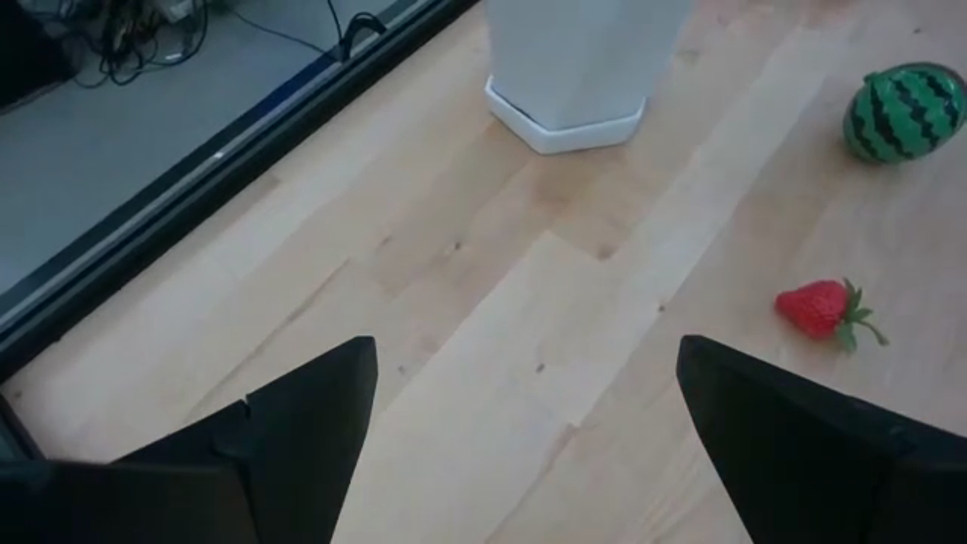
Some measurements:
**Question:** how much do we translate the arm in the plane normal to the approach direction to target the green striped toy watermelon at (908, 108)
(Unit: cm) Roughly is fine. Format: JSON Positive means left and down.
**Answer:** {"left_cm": -26, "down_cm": -5}

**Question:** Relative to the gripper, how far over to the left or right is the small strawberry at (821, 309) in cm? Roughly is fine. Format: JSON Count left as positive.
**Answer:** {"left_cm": -18}

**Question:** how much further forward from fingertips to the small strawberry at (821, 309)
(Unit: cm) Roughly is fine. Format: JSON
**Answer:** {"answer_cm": 16}

